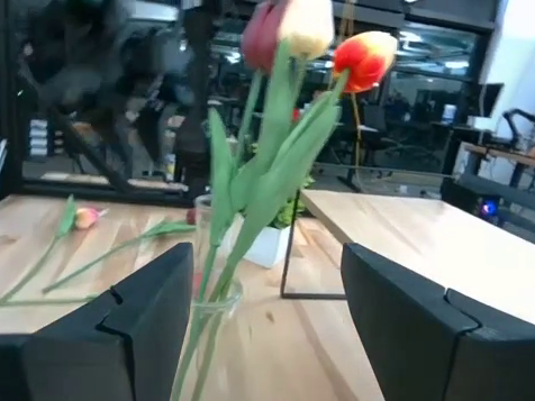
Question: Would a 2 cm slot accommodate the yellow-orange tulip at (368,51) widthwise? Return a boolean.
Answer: False

